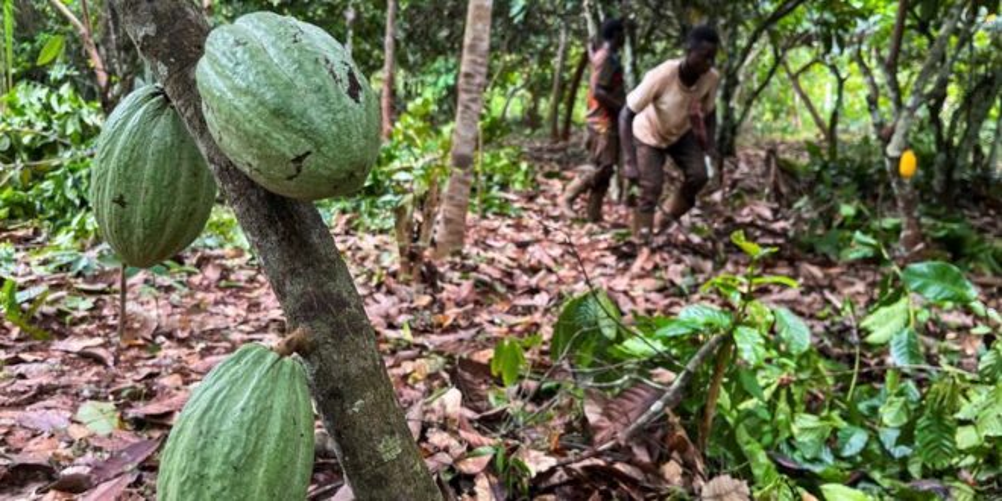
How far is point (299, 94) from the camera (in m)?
0.73
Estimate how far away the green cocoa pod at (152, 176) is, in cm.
87.9
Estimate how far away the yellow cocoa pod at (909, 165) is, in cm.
398.8
